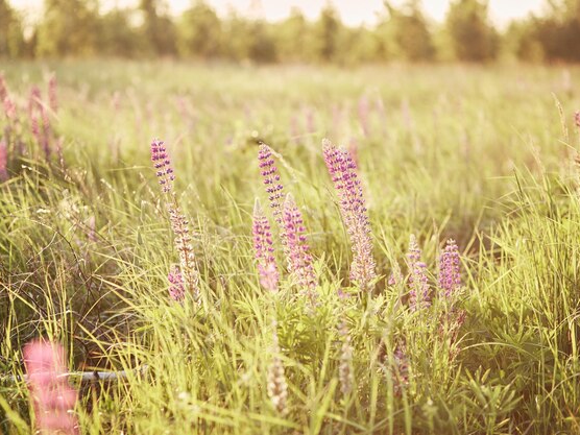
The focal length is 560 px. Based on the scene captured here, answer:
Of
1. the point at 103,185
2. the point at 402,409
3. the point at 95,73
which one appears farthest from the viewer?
the point at 95,73

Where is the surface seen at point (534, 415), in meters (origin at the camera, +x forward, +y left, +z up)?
(1.97, -0.86, -0.70)

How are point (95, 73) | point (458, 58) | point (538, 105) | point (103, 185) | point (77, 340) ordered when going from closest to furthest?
point (77, 340) < point (103, 185) < point (538, 105) < point (95, 73) < point (458, 58)

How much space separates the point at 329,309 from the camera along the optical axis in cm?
191

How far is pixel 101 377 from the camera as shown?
2.11 meters

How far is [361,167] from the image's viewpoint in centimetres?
442

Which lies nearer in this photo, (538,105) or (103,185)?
(103,185)

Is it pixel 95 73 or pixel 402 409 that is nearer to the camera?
pixel 402 409

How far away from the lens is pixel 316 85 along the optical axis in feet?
47.7

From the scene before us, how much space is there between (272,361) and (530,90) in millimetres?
11231

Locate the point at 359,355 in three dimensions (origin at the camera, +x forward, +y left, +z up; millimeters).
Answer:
(2011, -249, -494)

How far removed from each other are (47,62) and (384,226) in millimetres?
18343

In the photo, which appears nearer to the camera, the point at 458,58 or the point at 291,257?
the point at 291,257

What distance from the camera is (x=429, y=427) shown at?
178 centimetres

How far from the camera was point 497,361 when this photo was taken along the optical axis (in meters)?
2.14

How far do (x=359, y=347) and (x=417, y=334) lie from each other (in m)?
0.25

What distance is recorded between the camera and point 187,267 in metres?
1.97

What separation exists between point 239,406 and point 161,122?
5497 mm

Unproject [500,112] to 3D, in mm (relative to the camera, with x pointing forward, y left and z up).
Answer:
(8121, -3047, 1527)

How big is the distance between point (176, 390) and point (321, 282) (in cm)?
88

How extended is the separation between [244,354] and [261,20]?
47.8 metres

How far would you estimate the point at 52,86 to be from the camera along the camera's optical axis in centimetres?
410

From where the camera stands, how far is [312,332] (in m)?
1.87
